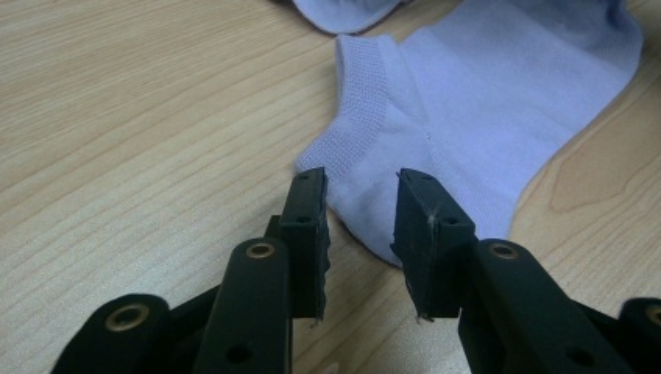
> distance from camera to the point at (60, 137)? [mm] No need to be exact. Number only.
126
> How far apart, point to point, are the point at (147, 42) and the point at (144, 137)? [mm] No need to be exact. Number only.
52
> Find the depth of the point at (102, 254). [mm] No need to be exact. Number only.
107
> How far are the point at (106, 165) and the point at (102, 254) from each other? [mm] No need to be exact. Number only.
34
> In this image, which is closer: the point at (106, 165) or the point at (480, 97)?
point at (106, 165)
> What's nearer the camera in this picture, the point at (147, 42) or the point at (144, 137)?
point at (144, 137)
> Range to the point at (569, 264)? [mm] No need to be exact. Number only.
116
